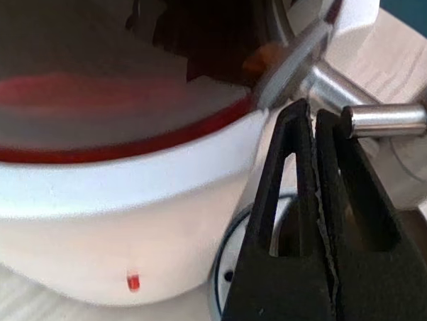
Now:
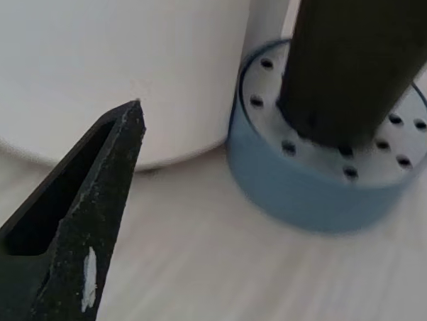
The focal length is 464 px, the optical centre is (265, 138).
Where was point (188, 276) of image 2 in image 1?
out of view
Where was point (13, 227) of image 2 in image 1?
on the gripper
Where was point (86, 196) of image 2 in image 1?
on the gripper
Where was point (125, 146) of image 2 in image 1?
on the gripper
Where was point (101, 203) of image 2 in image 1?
on the gripper
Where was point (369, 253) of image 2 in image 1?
out of view
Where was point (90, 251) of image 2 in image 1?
on the gripper
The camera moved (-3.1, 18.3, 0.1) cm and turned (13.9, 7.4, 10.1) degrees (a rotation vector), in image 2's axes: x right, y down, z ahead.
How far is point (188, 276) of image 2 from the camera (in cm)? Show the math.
Match in image 1: out of view, so can't triangulate
Depth by eye ~ 24.5 cm
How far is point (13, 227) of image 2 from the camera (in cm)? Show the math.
Match in image 1: it moves with the camera, so can't triangulate
Depth by eye ~ 8.6 cm
